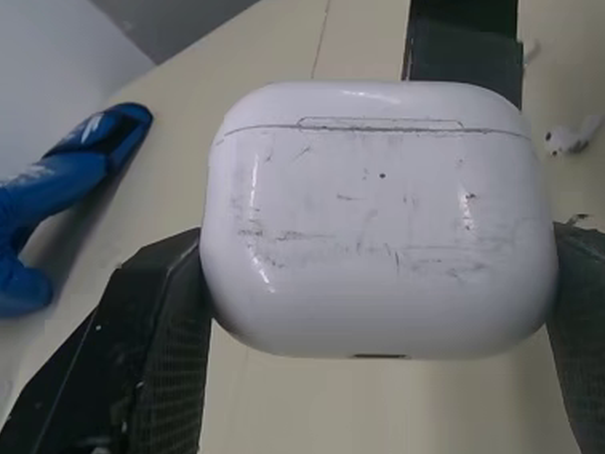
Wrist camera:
distance camera to the earbud case at (376,216): 8.4 centimetres
lens-to-pixel (138,107) distance: 66.2 centimetres
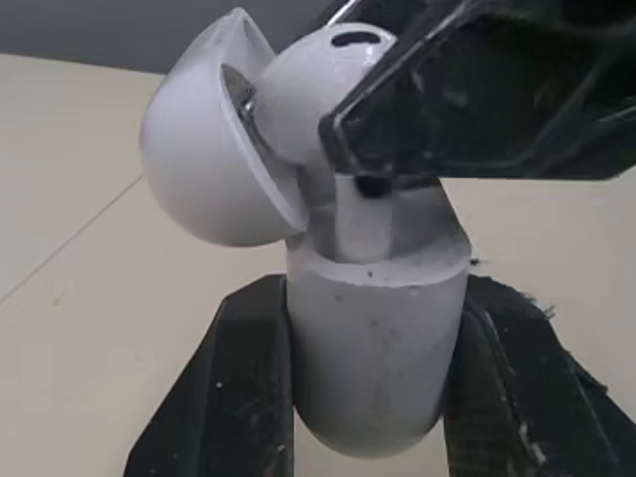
distance camera to the glossy white earbud case at (360,394): 7.6 centimetres
lens-to-pixel (512,145) distance: 6.5 centimetres
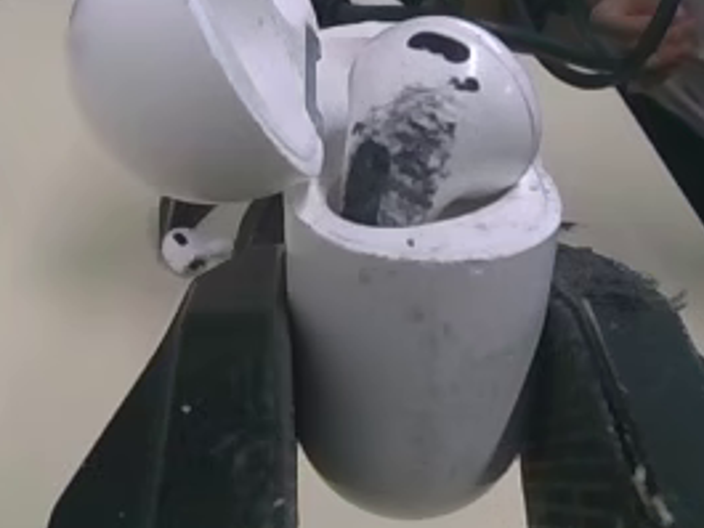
distance camera to the earbud case at (418,346): 7.3 centimetres
lens-to-pixel (630,396) distance: 6.8 centimetres
